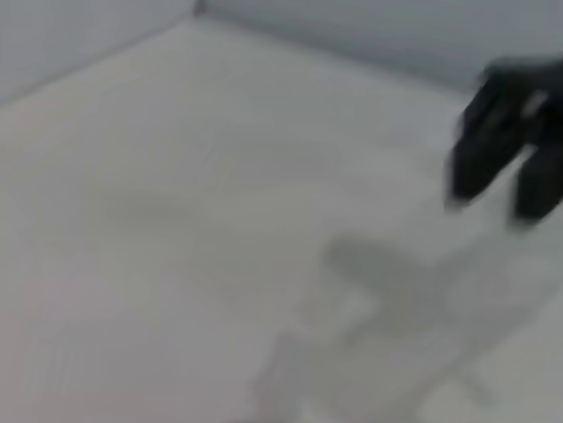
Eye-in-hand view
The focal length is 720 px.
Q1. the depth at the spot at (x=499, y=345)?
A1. 41.2 cm, roughly.

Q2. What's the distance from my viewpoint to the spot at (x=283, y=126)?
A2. Maybe 61.8 cm.

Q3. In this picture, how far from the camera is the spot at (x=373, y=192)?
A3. The spot at (x=373, y=192) sits about 54.4 cm away.

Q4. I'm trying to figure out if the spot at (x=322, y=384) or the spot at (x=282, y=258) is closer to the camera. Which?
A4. Pretty sure it's the spot at (x=322, y=384).

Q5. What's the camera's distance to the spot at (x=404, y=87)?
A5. 74.5 cm from the camera.

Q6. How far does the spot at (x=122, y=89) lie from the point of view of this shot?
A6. I'd estimate 61.3 cm.

